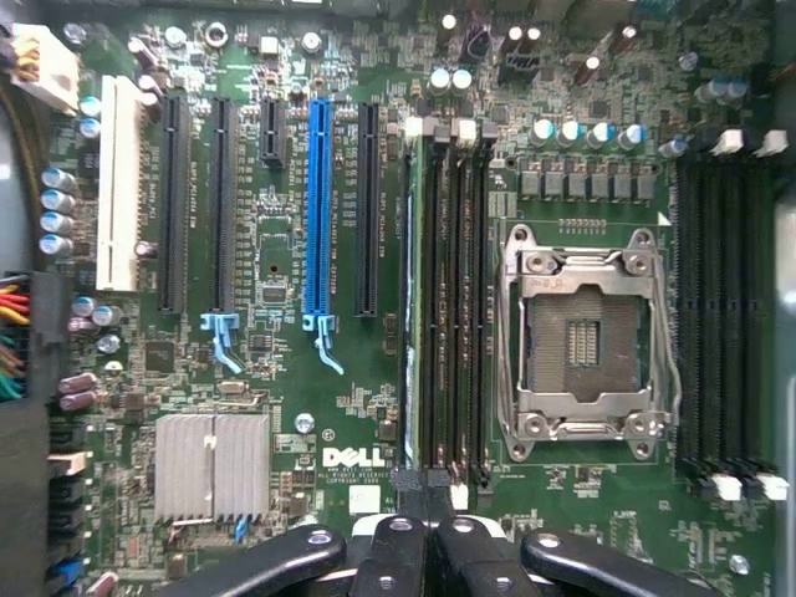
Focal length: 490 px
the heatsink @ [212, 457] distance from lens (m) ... 0.203
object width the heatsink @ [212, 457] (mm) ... 45
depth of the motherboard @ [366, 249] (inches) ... 8.3
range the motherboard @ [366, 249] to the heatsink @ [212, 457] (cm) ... 10.9
